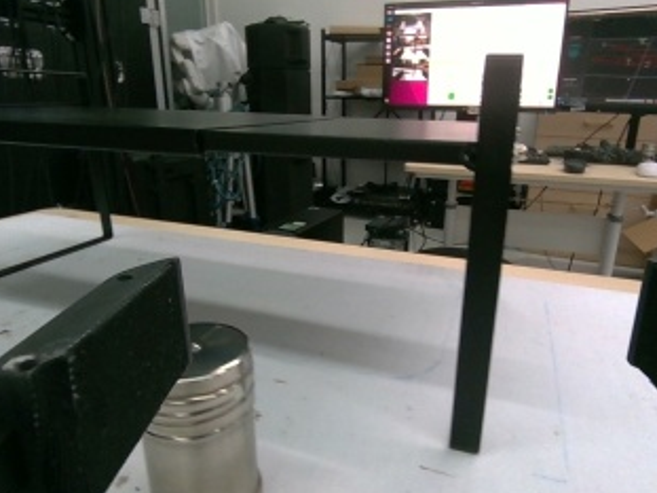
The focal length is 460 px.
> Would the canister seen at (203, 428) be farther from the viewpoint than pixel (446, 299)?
no
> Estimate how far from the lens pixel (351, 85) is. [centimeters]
311 centimeters.
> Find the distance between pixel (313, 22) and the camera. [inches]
124 inches or so.
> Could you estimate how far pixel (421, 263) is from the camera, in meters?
It's roughly 0.47 meters from the lens.
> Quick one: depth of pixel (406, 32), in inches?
That's 63 inches.
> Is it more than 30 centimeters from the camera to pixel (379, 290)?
yes
